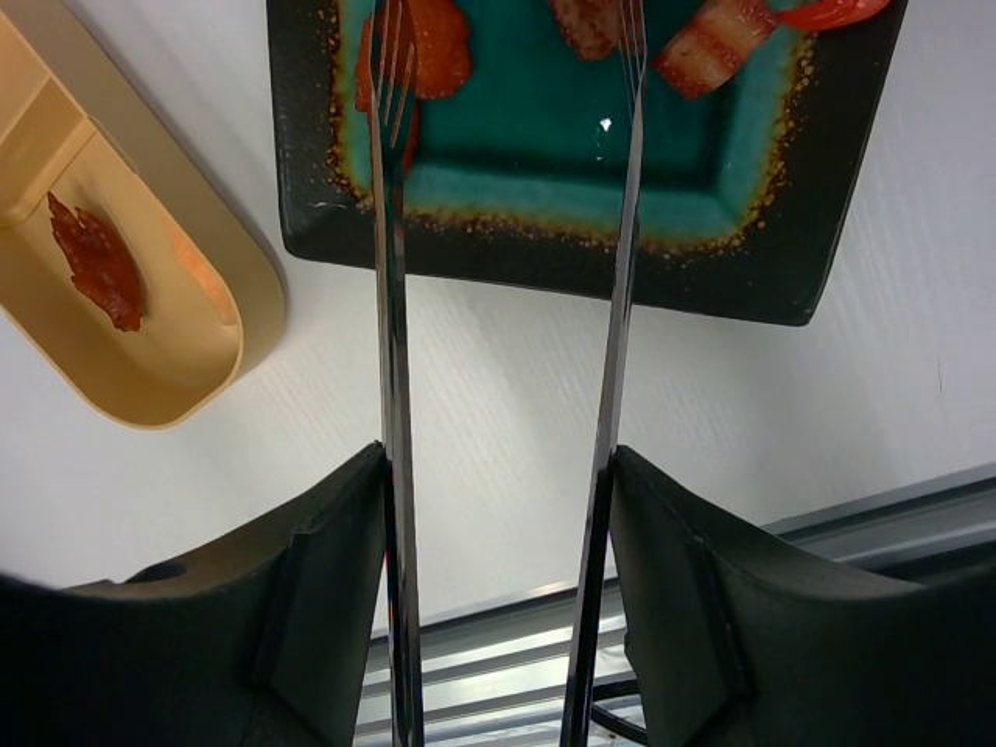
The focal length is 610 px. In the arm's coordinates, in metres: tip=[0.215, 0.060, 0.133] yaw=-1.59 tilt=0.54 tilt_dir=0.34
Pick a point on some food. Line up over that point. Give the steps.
Food: at (101, 263)
Where the gripper would land: (561, 323)
Error right in the picture ≈ -0.204 m
Error up in the picture ≈ 0.026 m
Picture right, in the arm's axes = (cos(yaw), sin(yaw)) = (cos(-1.59), sin(-1.59)) = (-0.019, -1.000)
Picture up, in the arm's axes = (-sin(yaw), cos(yaw)) = (1.000, -0.019)
Move = error right × picture right + error up × picture up = -0.204 × (-0.019, -1.000) + 0.026 × (1.000, -0.019) = (0.030, 0.204) m
Target = tip + move = (0.215, 0.060) + (0.030, 0.204) = (0.245, 0.264) m
Length of the move = √(0.030² + 0.204²) = 0.206 m
Lined up already (within 0.02 m)? 0.206 ≥ 0.02, so no
